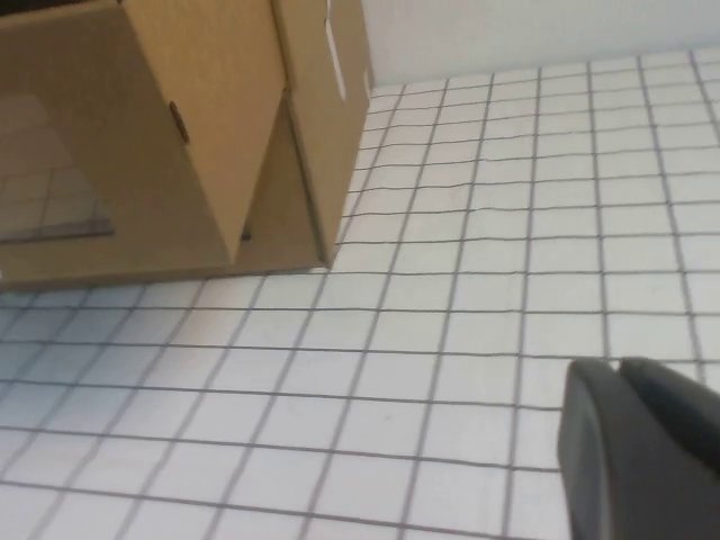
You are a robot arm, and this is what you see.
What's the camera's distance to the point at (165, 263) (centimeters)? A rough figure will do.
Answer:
33
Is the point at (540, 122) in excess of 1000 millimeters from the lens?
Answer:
No.
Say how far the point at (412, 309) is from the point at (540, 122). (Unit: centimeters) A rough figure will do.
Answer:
27
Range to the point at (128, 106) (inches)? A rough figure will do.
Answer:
10
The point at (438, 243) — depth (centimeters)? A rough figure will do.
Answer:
51
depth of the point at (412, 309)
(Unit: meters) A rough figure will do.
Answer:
0.46
